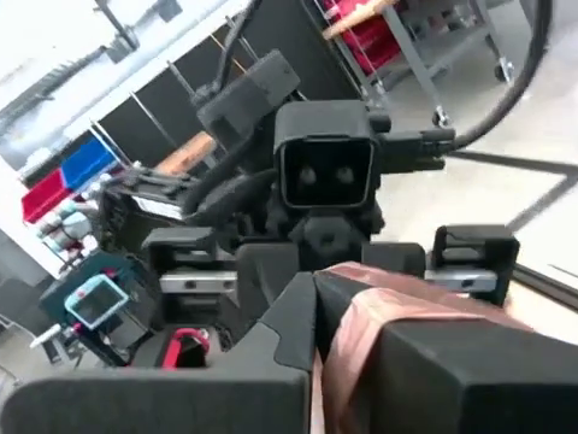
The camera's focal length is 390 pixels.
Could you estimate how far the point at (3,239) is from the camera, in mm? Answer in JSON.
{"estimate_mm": 4456}
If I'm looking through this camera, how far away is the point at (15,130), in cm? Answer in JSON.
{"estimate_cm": 433.6}
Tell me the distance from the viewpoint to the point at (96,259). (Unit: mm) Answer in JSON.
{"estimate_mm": 2244}
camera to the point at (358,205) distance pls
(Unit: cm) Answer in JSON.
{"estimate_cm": 20.4}
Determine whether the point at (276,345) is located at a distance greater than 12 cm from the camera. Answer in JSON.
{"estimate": false}
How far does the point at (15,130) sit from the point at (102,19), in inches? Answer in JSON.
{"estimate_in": 64.9}
